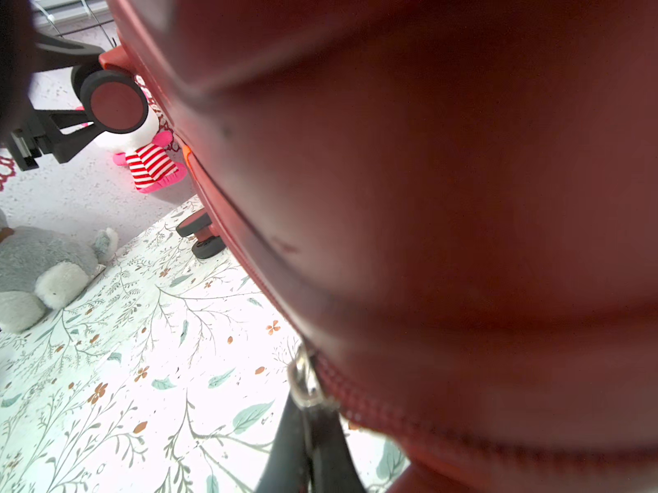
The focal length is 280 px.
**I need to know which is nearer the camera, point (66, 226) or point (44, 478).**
Of point (66, 226) and point (44, 478), the shallower in depth is point (44, 478).

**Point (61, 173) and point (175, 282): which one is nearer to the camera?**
Of point (61, 173) and point (175, 282), the lower depth value goes to point (175, 282).

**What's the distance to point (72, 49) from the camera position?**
The camera depth at point (72, 49) is 0.222 m.

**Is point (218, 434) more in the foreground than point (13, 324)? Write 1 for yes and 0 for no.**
1

